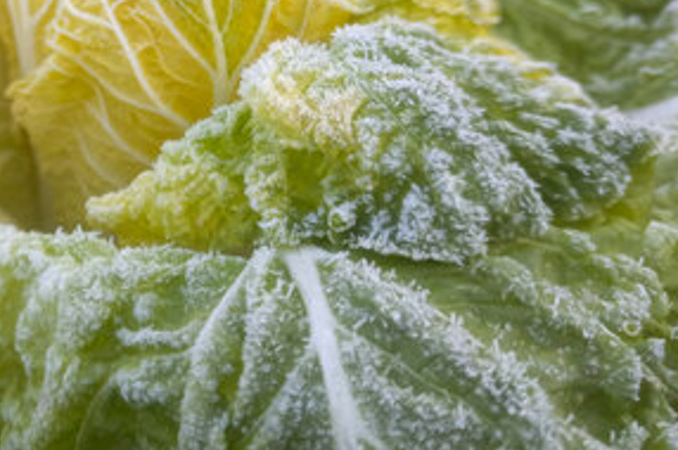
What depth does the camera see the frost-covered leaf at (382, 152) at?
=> about 16.8 inches
